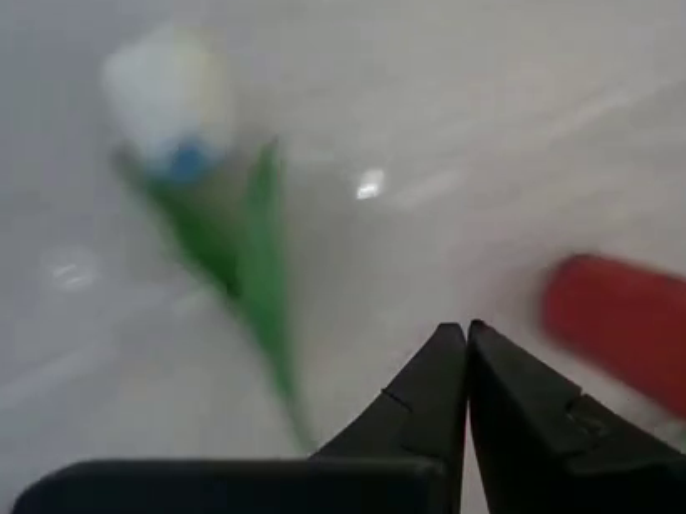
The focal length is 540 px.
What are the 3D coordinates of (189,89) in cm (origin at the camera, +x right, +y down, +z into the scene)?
(-5.4, -6.1, 20.3)

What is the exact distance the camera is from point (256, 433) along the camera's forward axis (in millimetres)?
233

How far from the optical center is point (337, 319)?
230 millimetres

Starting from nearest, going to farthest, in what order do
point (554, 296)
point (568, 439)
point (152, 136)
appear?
point (568, 439), point (152, 136), point (554, 296)

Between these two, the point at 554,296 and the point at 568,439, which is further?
the point at 554,296

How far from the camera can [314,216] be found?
0.22 meters

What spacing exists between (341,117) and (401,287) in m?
0.07

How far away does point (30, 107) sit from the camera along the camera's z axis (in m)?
0.20

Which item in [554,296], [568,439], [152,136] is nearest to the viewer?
[568,439]

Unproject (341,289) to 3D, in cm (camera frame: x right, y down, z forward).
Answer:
(0.0, 1.4, 22.8)

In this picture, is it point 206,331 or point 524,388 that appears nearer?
point 524,388

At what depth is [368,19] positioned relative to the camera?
0.686 feet

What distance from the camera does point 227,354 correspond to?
22.4cm

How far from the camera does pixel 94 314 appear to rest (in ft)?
0.70

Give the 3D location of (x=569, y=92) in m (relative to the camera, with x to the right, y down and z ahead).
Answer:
(0.101, -0.074, 0.230)

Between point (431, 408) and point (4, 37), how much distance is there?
194 millimetres

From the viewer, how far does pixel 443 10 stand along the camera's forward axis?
0.700ft

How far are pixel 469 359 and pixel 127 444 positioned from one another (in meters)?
0.18

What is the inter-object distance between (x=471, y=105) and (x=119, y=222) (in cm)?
14.4

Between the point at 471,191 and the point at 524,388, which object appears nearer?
the point at 524,388

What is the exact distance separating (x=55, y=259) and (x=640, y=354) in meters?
0.21

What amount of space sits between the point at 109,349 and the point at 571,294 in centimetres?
18.5

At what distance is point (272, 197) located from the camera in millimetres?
216
